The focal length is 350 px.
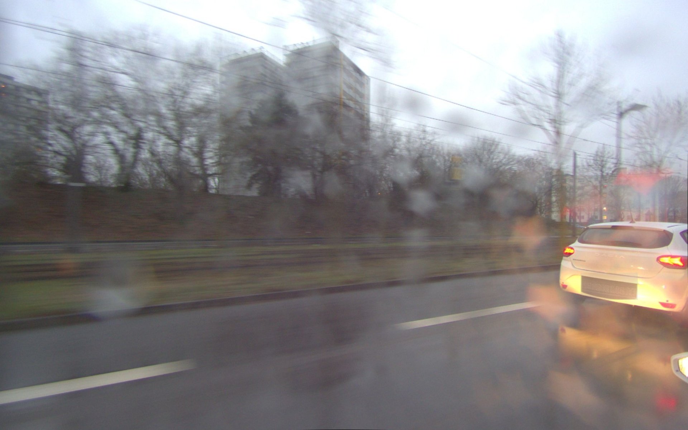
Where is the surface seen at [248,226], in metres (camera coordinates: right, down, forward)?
(-8.00, 0.72, 28.86)

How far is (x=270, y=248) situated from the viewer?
1425 centimetres

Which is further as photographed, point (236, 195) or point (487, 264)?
point (236, 195)

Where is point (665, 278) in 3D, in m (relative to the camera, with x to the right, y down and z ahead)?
(4.17, 0.76, 4.61)

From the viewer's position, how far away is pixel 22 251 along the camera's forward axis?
1252cm

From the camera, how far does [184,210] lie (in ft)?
94.1

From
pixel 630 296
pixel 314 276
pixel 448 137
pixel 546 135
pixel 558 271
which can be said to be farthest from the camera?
pixel 546 135

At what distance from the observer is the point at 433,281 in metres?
8.35

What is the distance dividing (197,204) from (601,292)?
30.0 metres

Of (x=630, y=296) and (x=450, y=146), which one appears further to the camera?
(x=450, y=146)

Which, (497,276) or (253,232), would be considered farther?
(253,232)

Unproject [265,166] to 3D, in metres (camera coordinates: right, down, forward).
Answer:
(-8.16, -4.96, 35.35)

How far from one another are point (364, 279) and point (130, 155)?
2898 centimetres

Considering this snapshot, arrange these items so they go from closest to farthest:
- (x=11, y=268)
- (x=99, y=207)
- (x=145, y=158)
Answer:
(x=11, y=268)
(x=99, y=207)
(x=145, y=158)

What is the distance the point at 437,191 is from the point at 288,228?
20.3 meters

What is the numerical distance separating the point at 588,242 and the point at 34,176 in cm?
3390

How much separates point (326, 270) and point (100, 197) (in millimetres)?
25813

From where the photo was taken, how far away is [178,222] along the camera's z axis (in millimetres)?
26608

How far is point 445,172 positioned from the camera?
40.4ft

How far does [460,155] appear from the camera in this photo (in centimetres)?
1210

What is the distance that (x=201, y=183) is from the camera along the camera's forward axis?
33.9 m

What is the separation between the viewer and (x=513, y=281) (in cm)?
578

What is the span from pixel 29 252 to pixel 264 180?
987 inches
